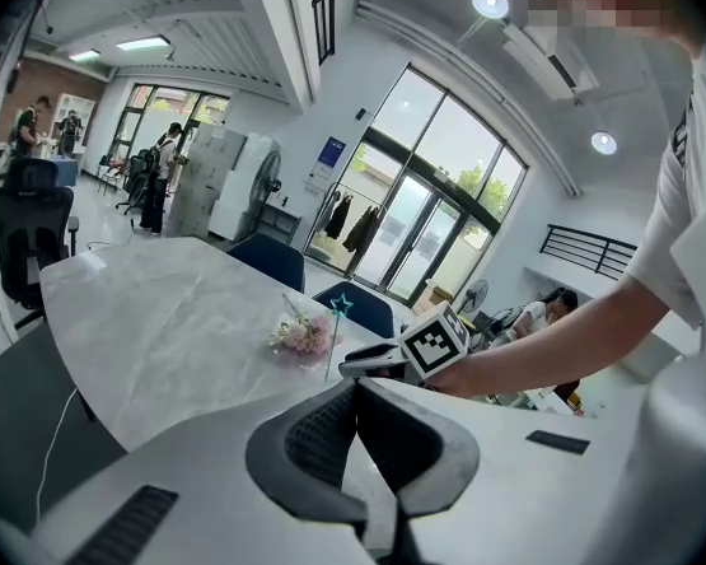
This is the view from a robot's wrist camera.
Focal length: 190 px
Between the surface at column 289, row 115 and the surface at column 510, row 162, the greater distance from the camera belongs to the surface at column 510, row 162.
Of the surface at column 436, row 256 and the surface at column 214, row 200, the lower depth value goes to the surface at column 214, row 200.
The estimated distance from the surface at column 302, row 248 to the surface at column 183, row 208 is 8 ft.
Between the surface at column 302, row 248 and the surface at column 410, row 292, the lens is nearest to the surface at column 302, row 248.
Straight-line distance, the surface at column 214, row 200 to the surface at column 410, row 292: 14 ft.
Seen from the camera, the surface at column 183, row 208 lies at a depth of 9 ft.
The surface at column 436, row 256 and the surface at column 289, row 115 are 14 ft apart.
